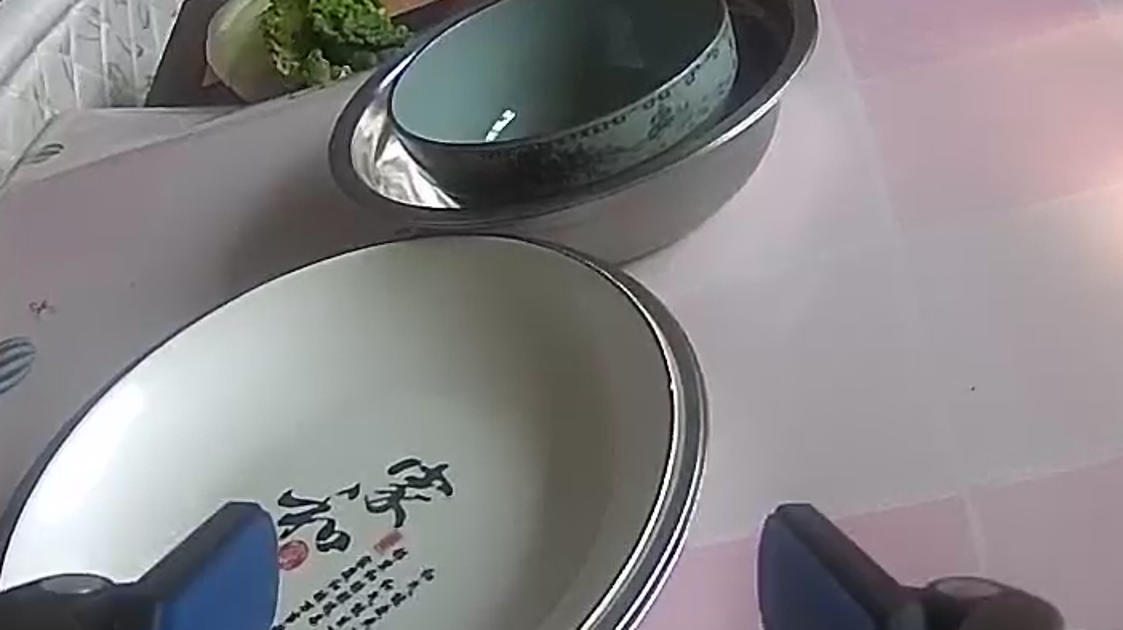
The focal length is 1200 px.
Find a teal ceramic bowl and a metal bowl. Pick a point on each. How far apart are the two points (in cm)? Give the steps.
Teal ceramic bowl: at (579, 77), depth ~ 41.7 cm
Metal bowl: at (659, 200), depth ~ 35.4 cm
Offset across the image ~ 5.0 cm
Depth offset = 41.7 - 35.4 = 6.3 cm
Total distance = sqrt(offset across the image**2 + depth offset**2) = sqrt(5.0**2 + 6.3**2) = 8.0 cm
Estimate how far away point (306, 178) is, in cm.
50.3
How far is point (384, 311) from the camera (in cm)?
35.1
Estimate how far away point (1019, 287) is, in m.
0.31
